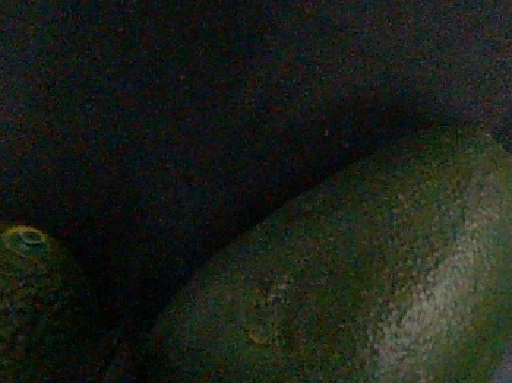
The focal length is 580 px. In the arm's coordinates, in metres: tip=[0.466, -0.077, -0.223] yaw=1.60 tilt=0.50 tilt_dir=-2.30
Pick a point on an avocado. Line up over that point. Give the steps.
Avocado: at (332, 366)
Where the gripper would land: (362, 342)
Gap right in the image ~ 0.001 m
Gap up in the image ~ 0.003 m
Image right, in the arm's axes = (cos(yaw), sin(yaw)) = (cos(1.60), sin(1.60)) = (-0.029, 1.000)
Image up, in the arm's axes = (-sin(yaw), cos(yaw)) = (-1.000, -0.029)
Move = gap right * image right + gap up * image up = 0.001 * (-0.029, 1.000) + 0.003 * (-1.000, -0.029) = (-0.003, 0.001) m
Target = tip + move = (0.466, -0.077) + (-0.003, 0.001) = (0.463, -0.076) m
Length of the move = sqrt((-0.003)**2 + 0.001**2) = 0.003 m
Lined up before moving (within 0.02 m)? 0.003 < 0.02, so yes
